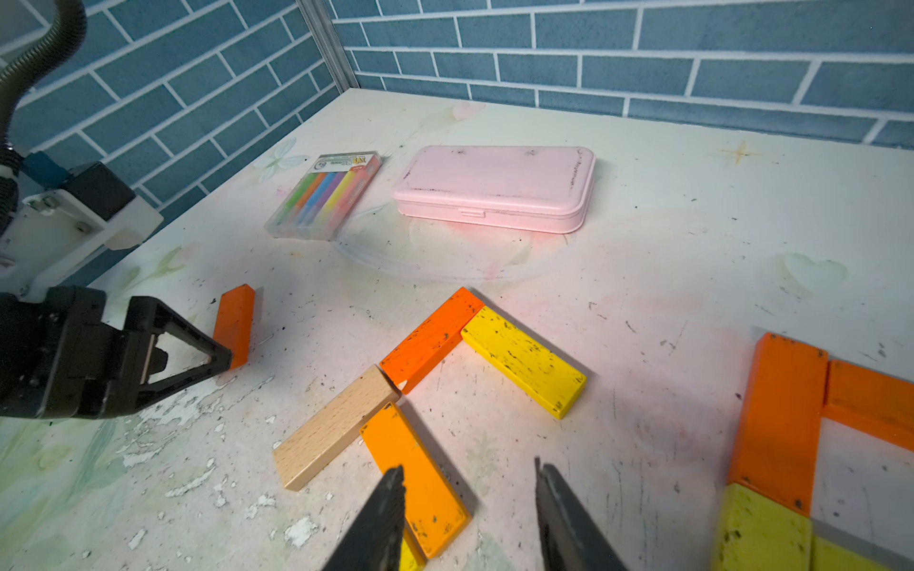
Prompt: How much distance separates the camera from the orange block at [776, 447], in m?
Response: 0.164 m from the camera.

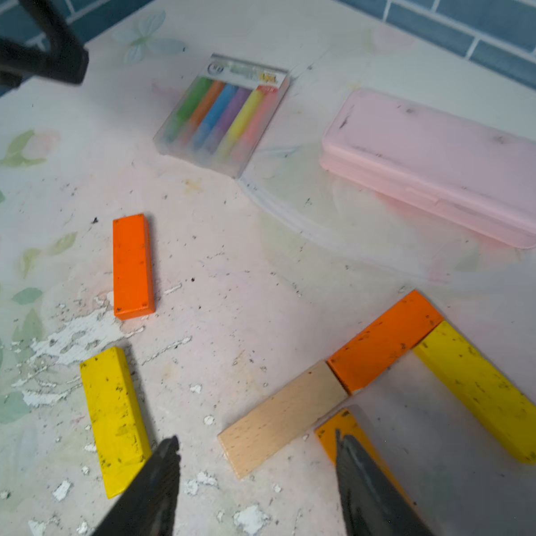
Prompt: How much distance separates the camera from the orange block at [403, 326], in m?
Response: 0.224 m from the camera.

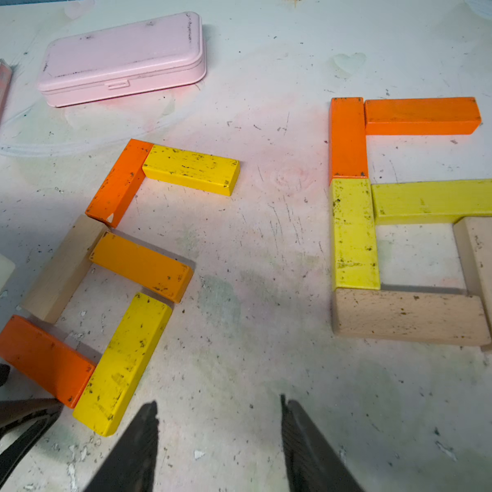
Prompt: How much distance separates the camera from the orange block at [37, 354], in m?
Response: 0.214 m from the camera.

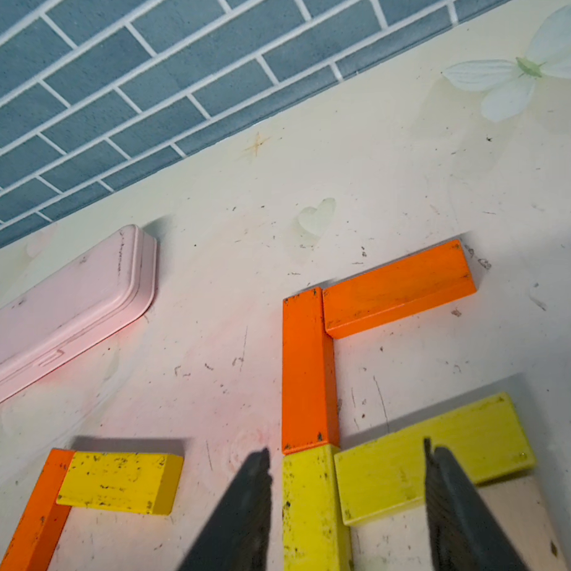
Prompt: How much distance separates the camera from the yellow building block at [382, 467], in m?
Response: 0.197 m from the camera.

